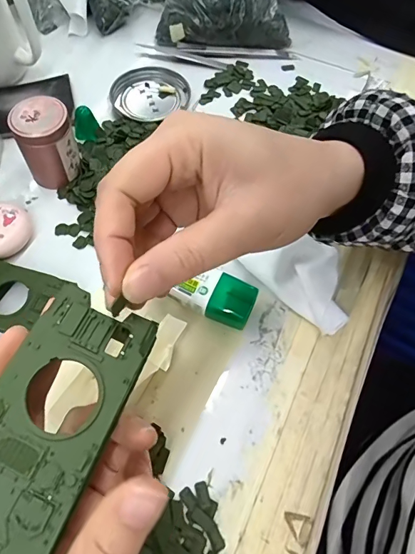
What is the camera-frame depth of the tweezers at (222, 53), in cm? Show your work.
Edge pixels: (139, 50), (298, 59)
True size across the line of sight ≈ 17.6 cm
Apparent size = √((298 − 139)² + (59 − 50)²) = 159 px
Focal length ≈ 400 px
Distance from the camera = focal length × true size / apparent size = 400 × 17.6 / 159 = 44.3 cm
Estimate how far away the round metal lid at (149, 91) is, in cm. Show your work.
Edge pixels: (109, 94), (191, 94)
True size across the line of sight ≈ 8.5 cm
Apparent size = 191 − 109 = 82 px
Distance from the camera = focal length × true size / apparent size = 400 × 8.5 / 82 = 41.5 cm
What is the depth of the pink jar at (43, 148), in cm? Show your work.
Edge pixels: (25, 99), (66, 184)
True size across the line of sight ≈ 7.9 cm
Apparent size = √((66 − 25)² + (184 − 99)²) = 94 px
Distance from the camera = focal length × true size / apparent size = 400 × 7.9 / 94 = 33.6 cm
